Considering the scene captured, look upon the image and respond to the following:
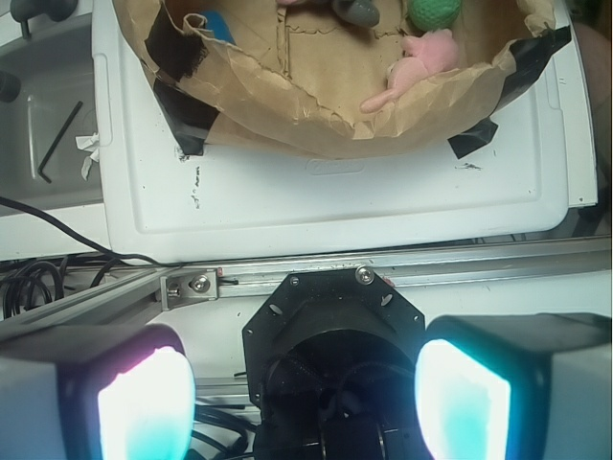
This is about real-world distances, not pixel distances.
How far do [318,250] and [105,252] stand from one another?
8.83 inches

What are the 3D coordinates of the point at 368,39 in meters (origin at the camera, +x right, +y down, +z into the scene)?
(0.071, -0.179, 0.282)

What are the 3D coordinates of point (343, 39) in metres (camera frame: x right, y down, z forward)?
(0.048, -0.179, 0.283)

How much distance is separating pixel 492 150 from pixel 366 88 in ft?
0.442

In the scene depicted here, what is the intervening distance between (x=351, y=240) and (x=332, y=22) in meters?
0.203

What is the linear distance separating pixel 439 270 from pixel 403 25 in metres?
0.232

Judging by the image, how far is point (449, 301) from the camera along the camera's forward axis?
30.5 cm

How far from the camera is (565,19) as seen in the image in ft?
0.903

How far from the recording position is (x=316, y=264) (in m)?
0.305

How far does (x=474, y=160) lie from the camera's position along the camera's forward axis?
0.292 meters

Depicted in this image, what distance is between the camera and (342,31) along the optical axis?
11.14 inches

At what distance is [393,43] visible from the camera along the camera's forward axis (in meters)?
0.280

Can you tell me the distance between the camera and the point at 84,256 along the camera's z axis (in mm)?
333

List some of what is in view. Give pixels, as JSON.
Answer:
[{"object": "white board", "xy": [335, 192]}, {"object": "Allen key", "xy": [57, 139]}, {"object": "pink plush", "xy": [417, 62]}, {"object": "metal rail", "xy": [383, 273]}]

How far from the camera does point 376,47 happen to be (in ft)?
0.922
